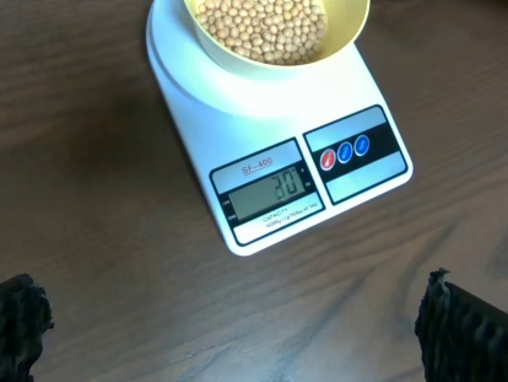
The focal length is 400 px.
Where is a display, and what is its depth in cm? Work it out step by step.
Pixel: (280, 187)
Edges: (233, 208), (300, 178)
Size in the image = sqrt((300 - 233)**2 + (208 - 178)**2) = 73 px
Real size ~ 5.2 cm
Distance = focal length * real size / size in the image = 400 * 5.2 / 73 = 28.5 cm
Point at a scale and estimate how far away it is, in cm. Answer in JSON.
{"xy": [295, 144], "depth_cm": 28.2}
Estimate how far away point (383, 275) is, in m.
0.289
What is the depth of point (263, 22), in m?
0.273
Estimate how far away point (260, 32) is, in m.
0.271
